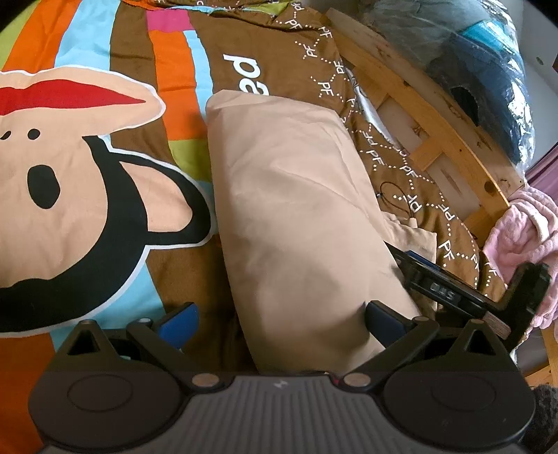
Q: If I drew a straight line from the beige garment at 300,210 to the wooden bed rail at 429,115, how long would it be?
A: about 49.9cm
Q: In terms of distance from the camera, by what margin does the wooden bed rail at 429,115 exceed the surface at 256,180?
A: about 27.9cm
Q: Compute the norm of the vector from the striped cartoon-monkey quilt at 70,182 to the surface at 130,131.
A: about 10.2cm
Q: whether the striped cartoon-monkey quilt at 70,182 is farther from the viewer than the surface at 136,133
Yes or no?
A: no
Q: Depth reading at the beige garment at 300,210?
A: about 17.0cm
